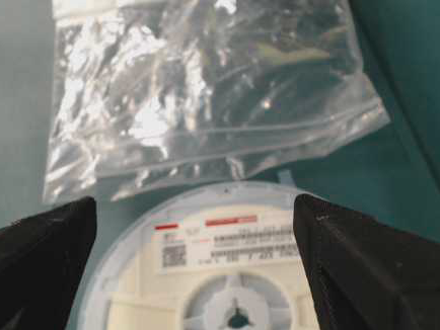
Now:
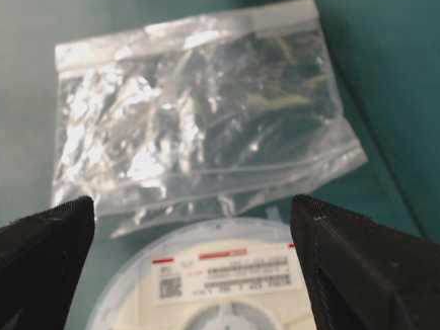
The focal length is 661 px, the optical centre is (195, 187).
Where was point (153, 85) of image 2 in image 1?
[157, 35]
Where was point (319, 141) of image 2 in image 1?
[337, 99]
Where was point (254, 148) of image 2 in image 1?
[266, 105]
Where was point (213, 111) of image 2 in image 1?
[222, 65]
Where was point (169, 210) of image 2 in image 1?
[174, 171]
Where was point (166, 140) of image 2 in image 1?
[171, 95]
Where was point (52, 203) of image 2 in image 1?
[48, 163]
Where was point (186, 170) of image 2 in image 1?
[192, 129]
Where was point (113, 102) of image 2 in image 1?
[114, 54]
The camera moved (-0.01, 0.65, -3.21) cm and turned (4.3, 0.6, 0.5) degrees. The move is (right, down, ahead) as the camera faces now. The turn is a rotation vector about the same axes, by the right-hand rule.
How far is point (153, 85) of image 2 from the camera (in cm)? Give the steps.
In image 1: (157, 35)
Lens distortion: small
Without the rotation = (157, 35) rotated by (-4.3, -0.6, -0.5) degrees = (150, 87)
Shift in x = 150 − 153 = -3 px, too small to triangulate
Depth by eye ≈ 52.8 cm
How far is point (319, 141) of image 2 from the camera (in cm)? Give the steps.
In image 1: (337, 99)
Lens distortion: small
Without the rotation = (337, 99) rotated by (-4.3, -0.6, -0.5) degrees = (328, 148)
Shift in x = 328 − 319 = 9 px, too small to triangulate
Depth by eye ≈ 46.9 cm
